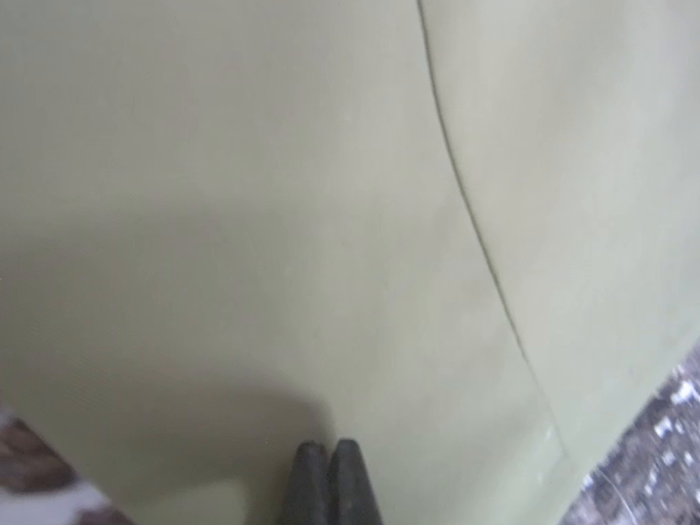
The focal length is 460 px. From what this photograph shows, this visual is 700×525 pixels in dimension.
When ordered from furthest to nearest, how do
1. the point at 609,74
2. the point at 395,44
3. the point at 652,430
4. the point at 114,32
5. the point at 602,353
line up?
the point at 652,430
the point at 602,353
the point at 609,74
the point at 395,44
the point at 114,32

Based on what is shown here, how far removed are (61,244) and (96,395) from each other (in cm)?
2.6

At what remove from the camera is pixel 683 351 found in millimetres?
177

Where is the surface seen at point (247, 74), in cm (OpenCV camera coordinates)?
(-1.9, -3.2, 8.0)

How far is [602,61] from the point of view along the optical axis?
12.0cm

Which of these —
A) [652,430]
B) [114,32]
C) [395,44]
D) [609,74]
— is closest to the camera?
[114,32]

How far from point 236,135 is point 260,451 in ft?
0.196

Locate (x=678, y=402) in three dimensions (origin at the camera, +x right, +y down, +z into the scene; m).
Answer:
(0.118, 0.046, 0.179)

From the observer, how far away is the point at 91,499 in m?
0.084

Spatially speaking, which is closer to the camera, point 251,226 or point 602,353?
point 251,226

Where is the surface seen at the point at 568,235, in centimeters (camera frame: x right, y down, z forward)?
(5.8, -0.7, 12.7)

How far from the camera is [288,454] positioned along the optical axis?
0.101 m

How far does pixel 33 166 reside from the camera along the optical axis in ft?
0.230

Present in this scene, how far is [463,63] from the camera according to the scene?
9.9 cm

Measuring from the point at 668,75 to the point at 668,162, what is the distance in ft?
0.083

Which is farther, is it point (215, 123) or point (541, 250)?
point (541, 250)

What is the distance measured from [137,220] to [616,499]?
0.171 m

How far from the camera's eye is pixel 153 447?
87 mm

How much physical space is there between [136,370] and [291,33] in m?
0.064

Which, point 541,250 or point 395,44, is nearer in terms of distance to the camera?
point 395,44

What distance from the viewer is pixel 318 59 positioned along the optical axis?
8.5 cm

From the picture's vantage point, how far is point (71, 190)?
0.240 ft

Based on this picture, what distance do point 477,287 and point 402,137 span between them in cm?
4.0
